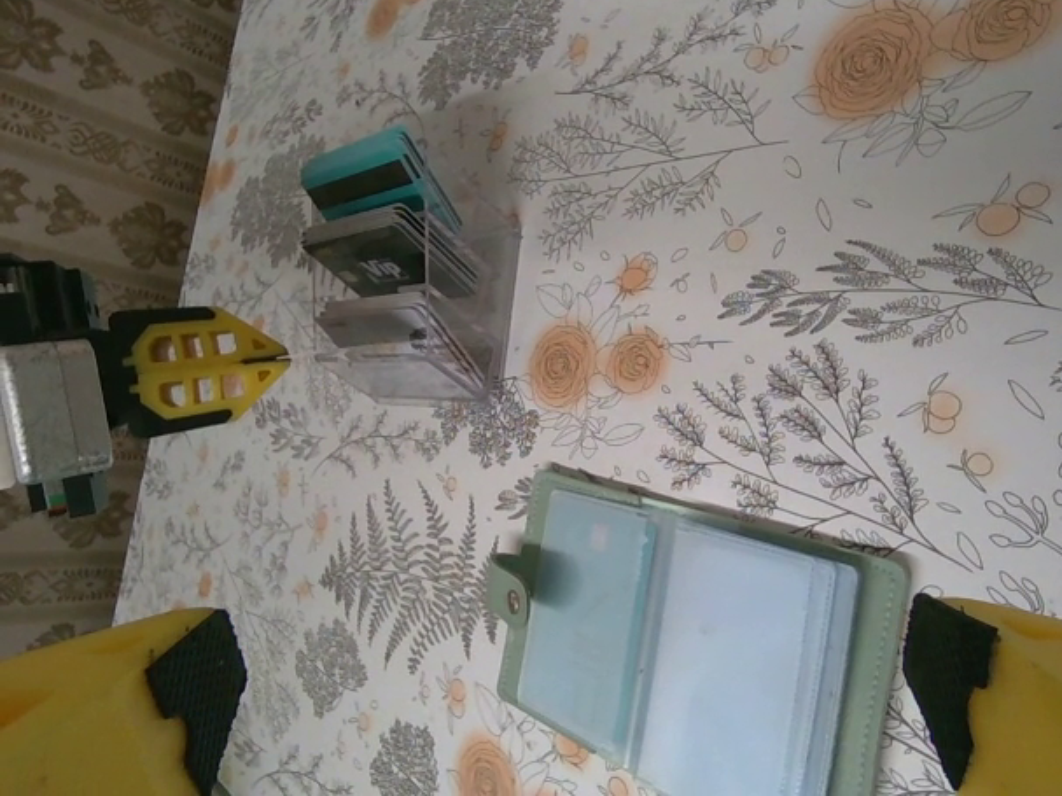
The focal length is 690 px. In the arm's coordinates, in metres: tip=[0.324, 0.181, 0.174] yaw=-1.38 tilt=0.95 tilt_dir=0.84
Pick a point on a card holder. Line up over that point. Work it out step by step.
Card holder: pixel (700, 628)
Going straight down, the gripper lands at: (901, 589)
Offset right in the picture: about -0.070 m
Offset up in the picture: about -0.014 m
Picture right, in the arm's axes = (cos(yaw), sin(yaw)) = (cos(-1.38), sin(-1.38)) = (0.190, -0.982)
Picture up, in the arm's axes = (-sin(yaw), cos(yaw)) = (0.982, 0.190)
Move = offset right * picture right + offset up * picture up = -0.070 * (0.190, -0.982) + (-0.014) * (0.982, 0.190) = (-0.027, 0.066) m
Target = tip + move = (0.324, 0.181) + (-0.027, 0.066) = (0.297, 0.247) m
Distance to move = sqrt((-0.027)^2 + 0.066^2) = 0.071 m
Lined up before the move (within 0.02 m)? 0.071 >= 0.02, so no
